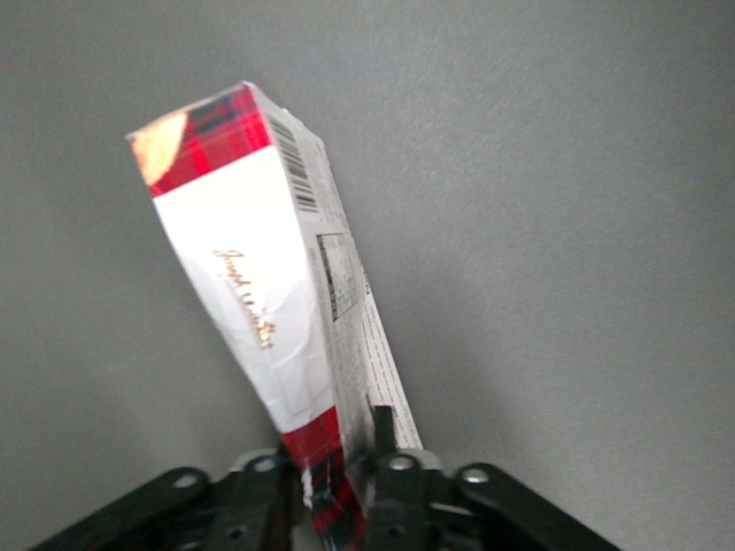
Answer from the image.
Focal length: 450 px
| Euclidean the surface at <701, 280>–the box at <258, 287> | 18.5 cm |
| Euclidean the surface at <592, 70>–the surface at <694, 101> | 4.3 cm |
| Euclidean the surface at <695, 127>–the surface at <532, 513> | 17.5 cm |
